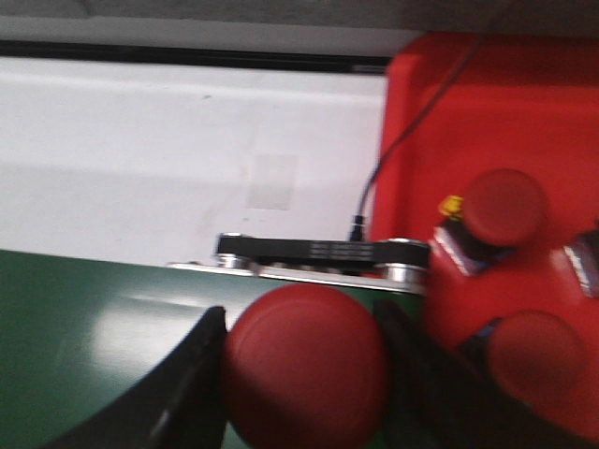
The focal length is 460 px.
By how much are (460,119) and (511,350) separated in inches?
6.74

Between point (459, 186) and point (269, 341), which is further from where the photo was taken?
point (459, 186)

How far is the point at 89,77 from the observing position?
371 mm

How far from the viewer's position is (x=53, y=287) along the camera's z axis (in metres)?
0.236

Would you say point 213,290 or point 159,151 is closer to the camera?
point 213,290

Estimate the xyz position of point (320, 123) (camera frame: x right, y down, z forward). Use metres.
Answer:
(0.017, -0.065, 0.330)

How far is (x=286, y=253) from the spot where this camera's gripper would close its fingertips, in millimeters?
126

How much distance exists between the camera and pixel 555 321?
19.5 cm

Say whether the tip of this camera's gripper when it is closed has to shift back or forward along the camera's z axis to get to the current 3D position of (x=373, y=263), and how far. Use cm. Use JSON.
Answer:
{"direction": "forward", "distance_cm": 10.7}

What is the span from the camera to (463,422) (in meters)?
0.065

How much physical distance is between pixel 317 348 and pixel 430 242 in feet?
0.694

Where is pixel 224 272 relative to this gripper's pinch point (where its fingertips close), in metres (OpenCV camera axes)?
(-0.039, -0.003, 0.111)

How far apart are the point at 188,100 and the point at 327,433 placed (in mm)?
307

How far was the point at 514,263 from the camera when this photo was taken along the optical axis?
27.7 centimetres

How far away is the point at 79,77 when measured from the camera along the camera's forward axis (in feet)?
1.222

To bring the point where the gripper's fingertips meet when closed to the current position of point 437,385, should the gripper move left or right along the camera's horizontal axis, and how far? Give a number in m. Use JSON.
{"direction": "right", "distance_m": 0.020}

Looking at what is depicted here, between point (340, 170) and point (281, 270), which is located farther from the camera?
point (340, 170)

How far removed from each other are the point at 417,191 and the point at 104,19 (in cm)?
24.8

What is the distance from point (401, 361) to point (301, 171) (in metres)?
0.238

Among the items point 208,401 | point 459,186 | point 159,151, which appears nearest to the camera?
point 208,401

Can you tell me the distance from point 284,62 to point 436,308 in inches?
8.19

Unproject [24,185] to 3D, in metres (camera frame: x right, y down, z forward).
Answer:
(-0.201, -0.021, 0.344)

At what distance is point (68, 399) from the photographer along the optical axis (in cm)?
21.7

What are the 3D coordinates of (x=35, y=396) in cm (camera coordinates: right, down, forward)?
(-12.4, 8.6, 22.0)

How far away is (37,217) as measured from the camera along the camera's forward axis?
0.334 m

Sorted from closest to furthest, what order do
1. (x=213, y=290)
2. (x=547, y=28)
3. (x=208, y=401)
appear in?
(x=208, y=401), (x=213, y=290), (x=547, y=28)

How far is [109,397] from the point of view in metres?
0.215
